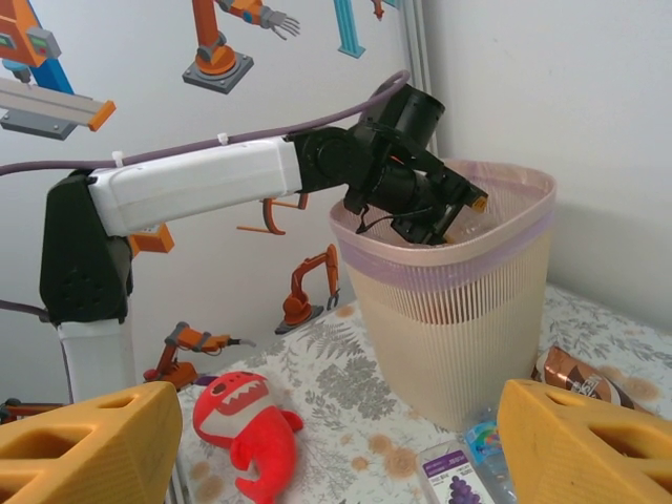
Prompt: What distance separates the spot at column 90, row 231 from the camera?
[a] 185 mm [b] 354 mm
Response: [b]

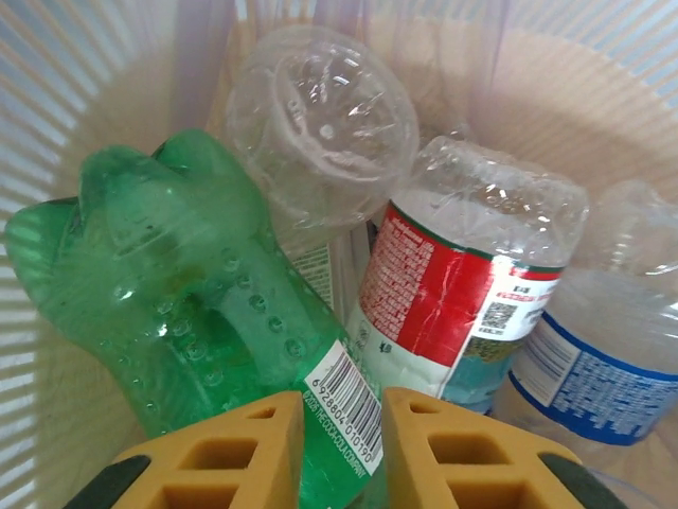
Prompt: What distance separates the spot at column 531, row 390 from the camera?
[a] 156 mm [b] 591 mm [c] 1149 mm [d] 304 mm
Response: [a]

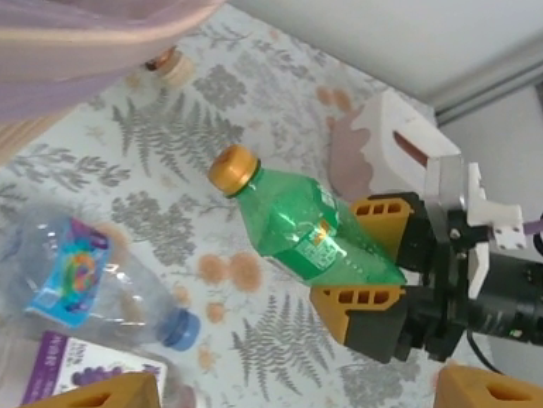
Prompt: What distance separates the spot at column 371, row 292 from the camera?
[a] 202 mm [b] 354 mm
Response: [b]

